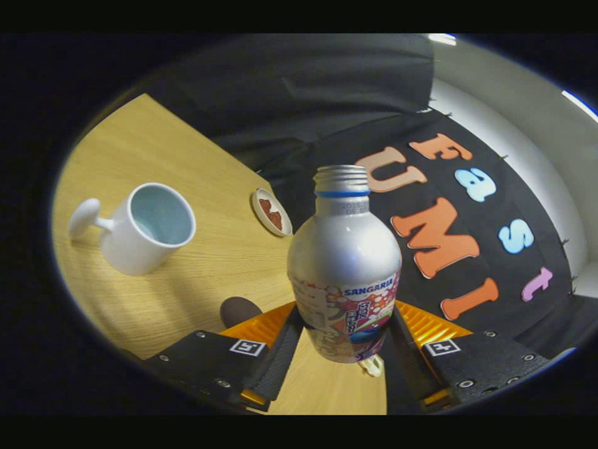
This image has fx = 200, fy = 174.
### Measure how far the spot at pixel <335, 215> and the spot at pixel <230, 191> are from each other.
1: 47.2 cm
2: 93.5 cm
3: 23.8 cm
1

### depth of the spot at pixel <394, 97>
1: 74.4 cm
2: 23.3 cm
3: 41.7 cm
1

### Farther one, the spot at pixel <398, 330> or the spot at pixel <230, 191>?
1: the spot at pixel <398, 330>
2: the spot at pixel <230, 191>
2

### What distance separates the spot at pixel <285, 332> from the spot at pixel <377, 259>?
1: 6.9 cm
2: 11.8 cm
1

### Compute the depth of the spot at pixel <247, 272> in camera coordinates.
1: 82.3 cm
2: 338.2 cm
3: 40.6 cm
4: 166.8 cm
3

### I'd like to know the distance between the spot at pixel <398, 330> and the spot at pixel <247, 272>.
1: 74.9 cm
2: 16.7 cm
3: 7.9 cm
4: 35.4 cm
4

